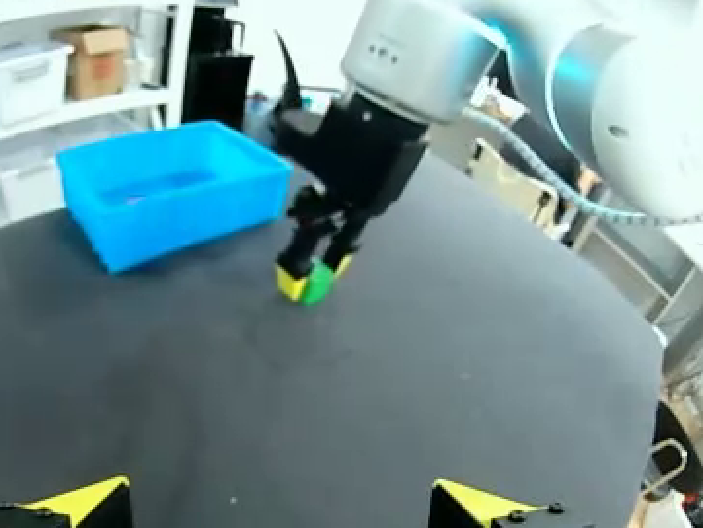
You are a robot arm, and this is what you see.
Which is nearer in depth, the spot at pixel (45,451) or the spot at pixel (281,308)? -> the spot at pixel (45,451)
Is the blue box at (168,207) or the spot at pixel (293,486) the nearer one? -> the spot at pixel (293,486)
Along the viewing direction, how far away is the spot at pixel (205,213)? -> ~39.9 cm
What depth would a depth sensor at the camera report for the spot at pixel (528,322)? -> ~50.1 cm
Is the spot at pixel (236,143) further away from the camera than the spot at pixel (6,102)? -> no
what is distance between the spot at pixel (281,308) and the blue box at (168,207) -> ~14.4 cm
